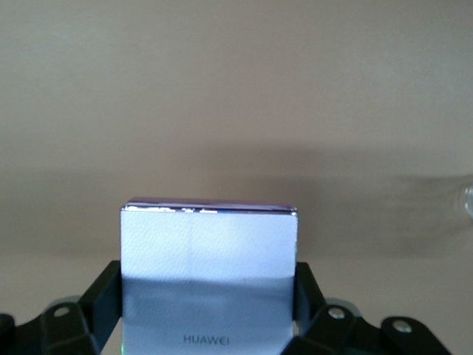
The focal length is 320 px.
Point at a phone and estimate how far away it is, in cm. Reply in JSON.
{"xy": [208, 265], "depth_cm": 13.6}
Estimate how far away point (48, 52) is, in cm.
32.3
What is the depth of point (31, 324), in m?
0.11
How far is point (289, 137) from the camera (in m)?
0.36
